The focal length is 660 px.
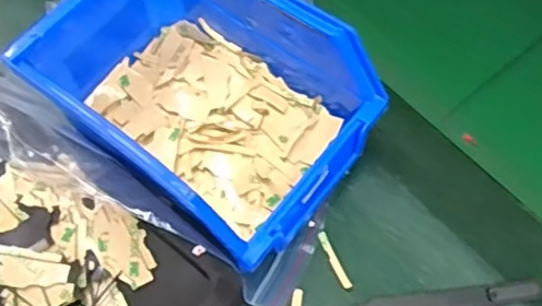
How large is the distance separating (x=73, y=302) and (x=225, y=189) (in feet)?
0.284

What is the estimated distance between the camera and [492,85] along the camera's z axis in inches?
14.72

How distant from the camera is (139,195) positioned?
1.020ft

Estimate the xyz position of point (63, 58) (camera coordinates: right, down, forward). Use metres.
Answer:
(-0.100, -0.046, 0.320)

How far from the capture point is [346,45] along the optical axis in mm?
298

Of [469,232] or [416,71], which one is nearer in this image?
[469,232]

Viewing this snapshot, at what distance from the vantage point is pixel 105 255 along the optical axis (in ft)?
0.999

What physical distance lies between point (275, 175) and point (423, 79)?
12.5cm

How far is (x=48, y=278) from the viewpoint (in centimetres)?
29.6

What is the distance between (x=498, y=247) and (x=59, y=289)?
0.678ft

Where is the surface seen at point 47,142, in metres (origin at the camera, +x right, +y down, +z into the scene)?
(-0.112, -0.005, 0.330)

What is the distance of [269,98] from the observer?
33.6cm

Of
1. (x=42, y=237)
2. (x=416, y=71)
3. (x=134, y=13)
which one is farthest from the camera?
(x=416, y=71)

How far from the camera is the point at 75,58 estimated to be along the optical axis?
1.076ft

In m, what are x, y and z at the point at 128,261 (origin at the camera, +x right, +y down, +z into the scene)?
(-0.066, 0.050, 0.305)

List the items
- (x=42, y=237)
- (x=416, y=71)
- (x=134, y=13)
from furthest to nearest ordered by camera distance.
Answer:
1. (x=416, y=71)
2. (x=134, y=13)
3. (x=42, y=237)

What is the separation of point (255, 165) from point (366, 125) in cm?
5.7

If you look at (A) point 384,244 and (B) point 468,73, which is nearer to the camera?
(A) point 384,244

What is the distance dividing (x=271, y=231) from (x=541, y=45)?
212 mm

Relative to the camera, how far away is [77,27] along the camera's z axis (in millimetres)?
315

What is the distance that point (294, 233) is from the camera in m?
0.311

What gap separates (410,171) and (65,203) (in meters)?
0.173

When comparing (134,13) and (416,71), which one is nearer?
(134,13)
